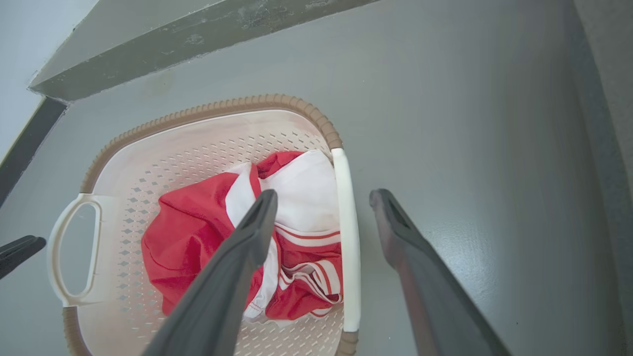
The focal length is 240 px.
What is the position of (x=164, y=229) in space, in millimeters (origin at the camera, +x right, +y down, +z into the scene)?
(-171, 61, 265)

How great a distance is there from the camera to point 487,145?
0.257m

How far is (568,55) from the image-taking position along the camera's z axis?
0.790ft

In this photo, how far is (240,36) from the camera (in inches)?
15.68

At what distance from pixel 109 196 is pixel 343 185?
0.889 feet

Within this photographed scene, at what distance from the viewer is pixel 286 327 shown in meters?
0.258

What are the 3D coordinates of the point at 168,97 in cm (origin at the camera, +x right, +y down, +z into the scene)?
(-27.8, -14.4, 44.1)

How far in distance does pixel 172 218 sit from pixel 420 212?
0.905ft

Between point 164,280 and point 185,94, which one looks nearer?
point 164,280

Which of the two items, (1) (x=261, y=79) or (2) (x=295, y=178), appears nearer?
(2) (x=295, y=178)

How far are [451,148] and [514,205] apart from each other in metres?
0.082

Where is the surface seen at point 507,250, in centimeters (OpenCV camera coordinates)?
(18.3, 7.4, 22.9)

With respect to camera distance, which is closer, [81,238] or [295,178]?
[295,178]

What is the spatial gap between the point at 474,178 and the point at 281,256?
0.220m

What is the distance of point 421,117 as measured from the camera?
286 mm

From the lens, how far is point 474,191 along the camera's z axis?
251 mm

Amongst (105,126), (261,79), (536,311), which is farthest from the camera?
(105,126)

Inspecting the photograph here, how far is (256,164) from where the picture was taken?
0.942ft

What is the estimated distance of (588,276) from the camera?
199 millimetres

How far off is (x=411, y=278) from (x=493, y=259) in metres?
0.222

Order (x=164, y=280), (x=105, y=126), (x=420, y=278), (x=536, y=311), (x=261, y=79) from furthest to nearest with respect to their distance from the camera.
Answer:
(x=105, y=126) → (x=261, y=79) → (x=164, y=280) → (x=536, y=311) → (x=420, y=278)

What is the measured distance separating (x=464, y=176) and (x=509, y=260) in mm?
91

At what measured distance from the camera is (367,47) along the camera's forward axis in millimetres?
332
